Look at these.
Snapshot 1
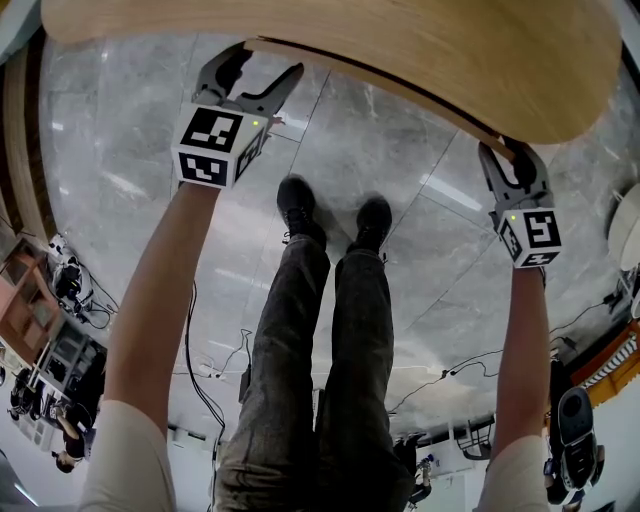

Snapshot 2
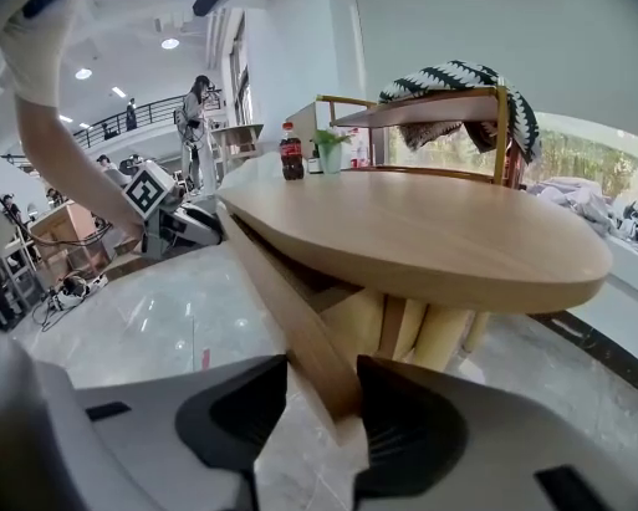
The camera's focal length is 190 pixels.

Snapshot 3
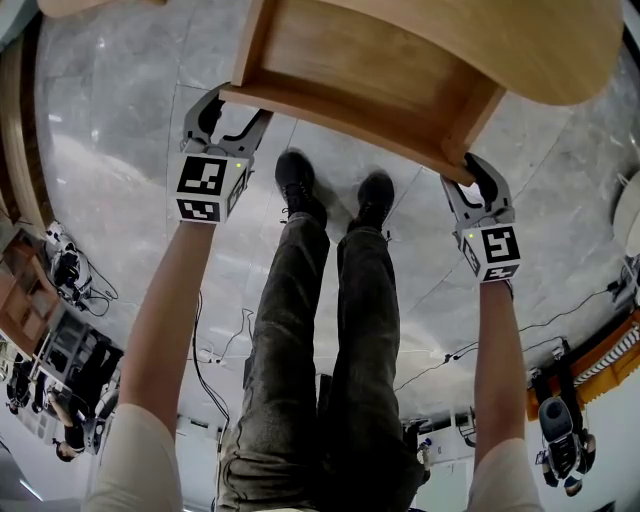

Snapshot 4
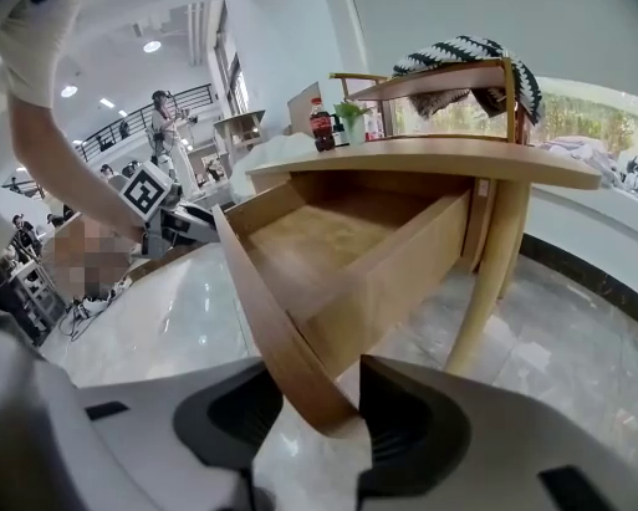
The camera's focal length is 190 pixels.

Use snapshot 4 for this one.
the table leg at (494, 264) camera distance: 17.6 centimeters.
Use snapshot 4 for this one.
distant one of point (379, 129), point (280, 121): Point (280, 121).
